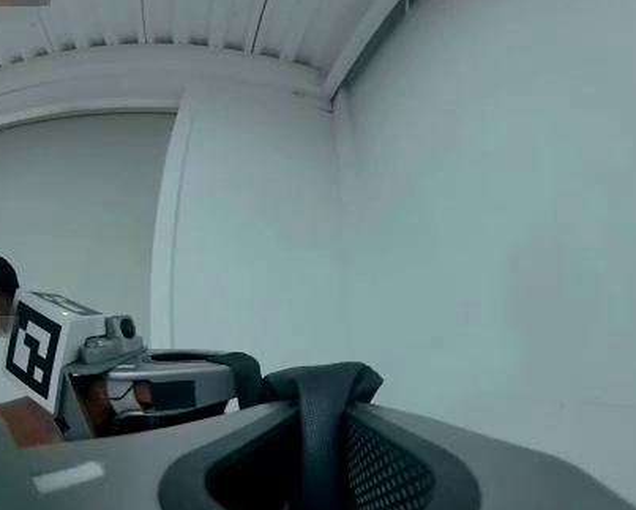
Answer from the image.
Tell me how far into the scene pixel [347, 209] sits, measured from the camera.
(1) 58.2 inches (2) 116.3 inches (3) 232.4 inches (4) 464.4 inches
1
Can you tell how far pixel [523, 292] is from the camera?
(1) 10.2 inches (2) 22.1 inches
2
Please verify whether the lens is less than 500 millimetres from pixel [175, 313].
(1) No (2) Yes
1
